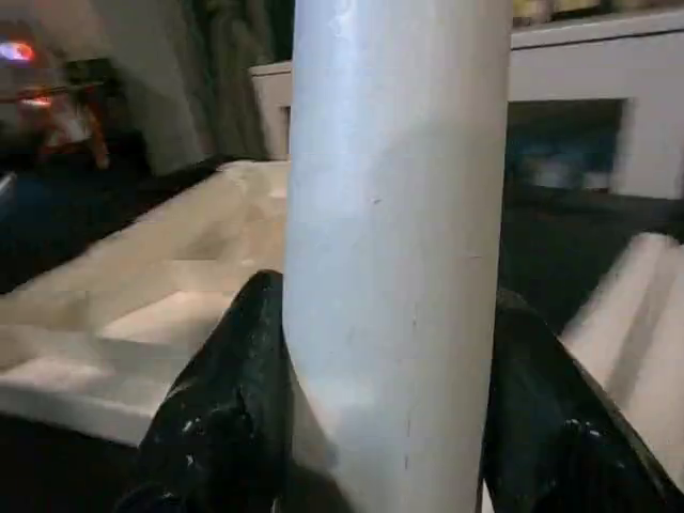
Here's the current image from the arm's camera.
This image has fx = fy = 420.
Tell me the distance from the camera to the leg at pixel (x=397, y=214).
approx. 0.069 m
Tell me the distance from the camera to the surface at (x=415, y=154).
approx. 0.068 m
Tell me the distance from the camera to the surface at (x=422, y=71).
approx. 0.068 m
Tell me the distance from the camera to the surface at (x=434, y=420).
approx. 0.070 m
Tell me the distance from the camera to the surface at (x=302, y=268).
approx. 0.076 m
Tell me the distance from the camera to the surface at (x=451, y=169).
approx. 0.069 m
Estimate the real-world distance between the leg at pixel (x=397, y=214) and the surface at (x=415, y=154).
approx. 0.010 m
